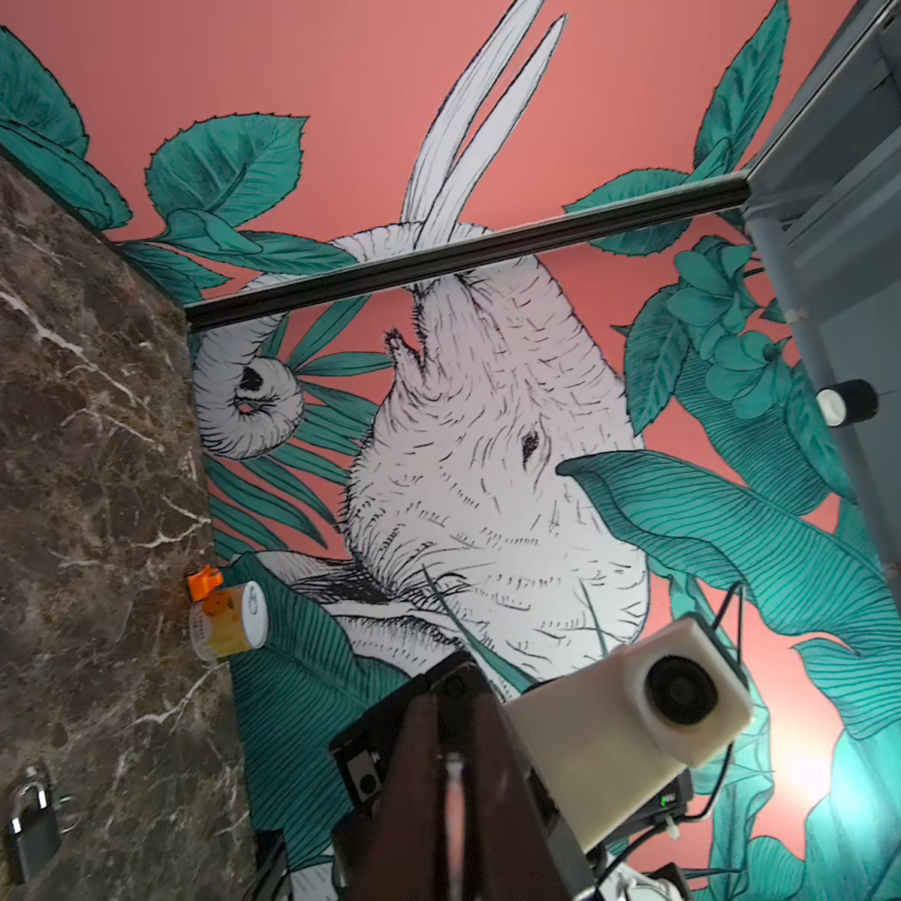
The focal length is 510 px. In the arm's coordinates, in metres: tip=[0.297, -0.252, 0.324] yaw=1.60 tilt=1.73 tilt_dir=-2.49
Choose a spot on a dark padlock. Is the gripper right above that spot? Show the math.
Dark padlock: pixel (33, 830)
Going straight down, the gripper lands: left of the picture
Error right in the picture ≈ 0.069 m
Error up in the picture ≈ 0.271 m
Picture right, in the arm's axes = (cos(yaw), sin(yaw)) = (cos(1.60), sin(1.60)) = (-0.029, 1.000)
Picture up, in the arm's axes = (-sin(yaw), cos(yaw)) = (-1.000, -0.029)
Move = error right · picture right + error up · picture up = 0.069 · (-0.029, 1.000) + 0.271 · (-1.000, -0.029) = (-0.273, 0.061) m
Goal = tip + move = (0.297, -0.252) + (-0.273, 0.061) = (0.024, -0.191) m
Distance to move = √((-0.273)² + 0.061²) = 0.280 m
Lined up (within 0.02 m)? 0.280 ≥ 0.02, so no
